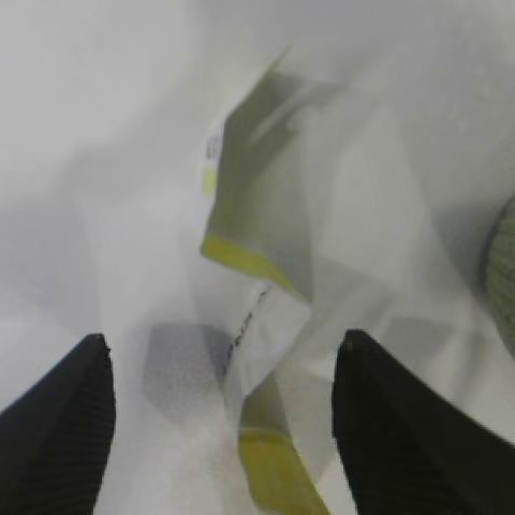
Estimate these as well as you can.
please estimate depth for the waste paper seen at [258, 323]
Options: 5.4 inches | 9.6 inches | 17.3 inches

5.4 inches

What is the lateral distance, with direction, from the gripper tips to the waste paper seen at [258, 323]?

0.4 inches right

